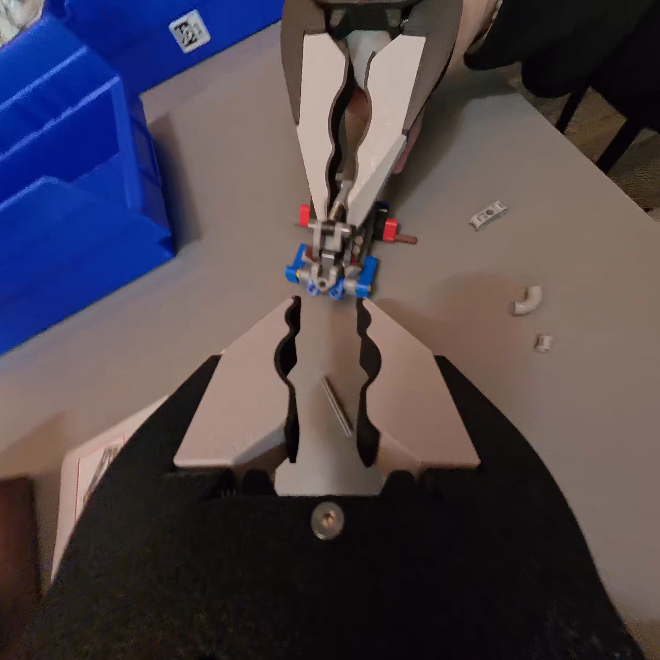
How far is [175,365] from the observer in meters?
0.224

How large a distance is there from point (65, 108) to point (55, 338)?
23.5cm

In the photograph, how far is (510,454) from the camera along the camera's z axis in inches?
2.57

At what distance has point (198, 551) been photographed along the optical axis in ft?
0.151

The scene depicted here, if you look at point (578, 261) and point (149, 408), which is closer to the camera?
point (578, 261)

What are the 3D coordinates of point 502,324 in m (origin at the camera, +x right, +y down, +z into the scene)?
(0.106, -0.003, 0.169)

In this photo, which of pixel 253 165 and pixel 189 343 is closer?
pixel 189 343

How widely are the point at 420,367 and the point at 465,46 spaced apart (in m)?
0.210

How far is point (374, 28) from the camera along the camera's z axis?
150 mm

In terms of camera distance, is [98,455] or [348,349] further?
[98,455]

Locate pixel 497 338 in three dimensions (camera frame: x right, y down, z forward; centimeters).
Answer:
(10.1, 0.5, 16.8)

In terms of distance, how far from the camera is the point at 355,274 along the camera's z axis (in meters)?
0.184

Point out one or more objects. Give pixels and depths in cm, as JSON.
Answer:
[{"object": "small bush", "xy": [543, 342], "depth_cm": 15.5}, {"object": "thin grey axle", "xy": [337, 407], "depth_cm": 17.7}, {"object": "flat connector", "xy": [489, 218], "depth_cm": 18.4}]

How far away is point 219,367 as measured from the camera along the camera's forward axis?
0.090m

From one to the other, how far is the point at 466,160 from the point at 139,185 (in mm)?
255

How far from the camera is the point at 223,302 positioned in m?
0.230

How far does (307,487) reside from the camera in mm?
171

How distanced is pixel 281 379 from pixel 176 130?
373 millimetres
